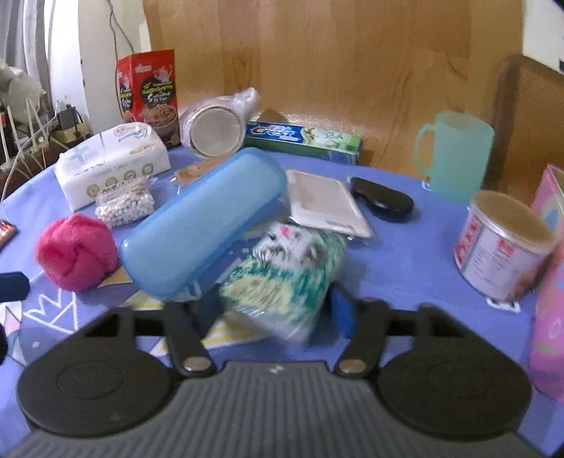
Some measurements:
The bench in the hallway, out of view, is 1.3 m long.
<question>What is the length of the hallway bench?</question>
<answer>1.3 m</answer>
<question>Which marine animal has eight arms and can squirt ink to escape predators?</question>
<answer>An octopus</answer>
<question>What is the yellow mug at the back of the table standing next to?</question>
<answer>The mug is teal, not yellow</answer>
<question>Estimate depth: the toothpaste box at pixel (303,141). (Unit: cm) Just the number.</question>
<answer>36.7</answer>
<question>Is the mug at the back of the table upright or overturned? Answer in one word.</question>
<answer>Upright</answer>
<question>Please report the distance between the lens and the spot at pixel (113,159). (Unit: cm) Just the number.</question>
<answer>27.4</answer>
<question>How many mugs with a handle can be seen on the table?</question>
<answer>There is one mug with a handle.</answer>
